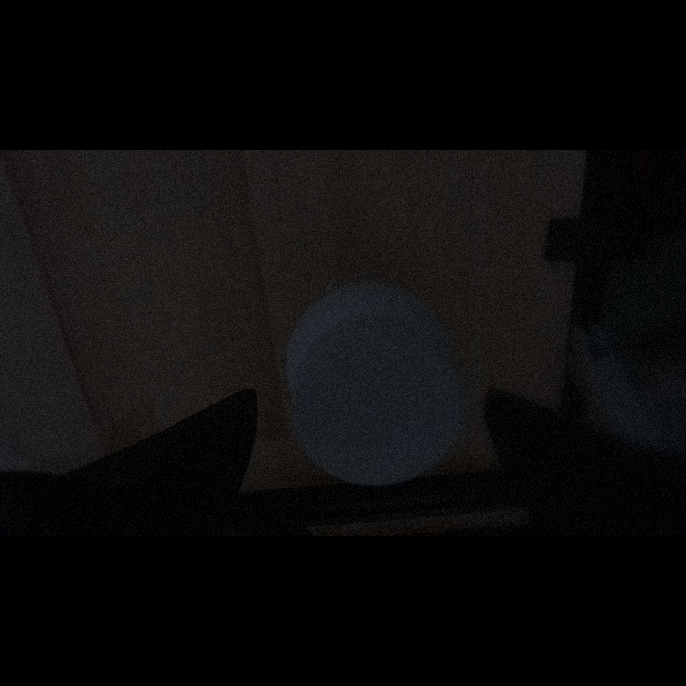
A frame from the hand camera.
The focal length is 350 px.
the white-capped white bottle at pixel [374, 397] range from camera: 10cm
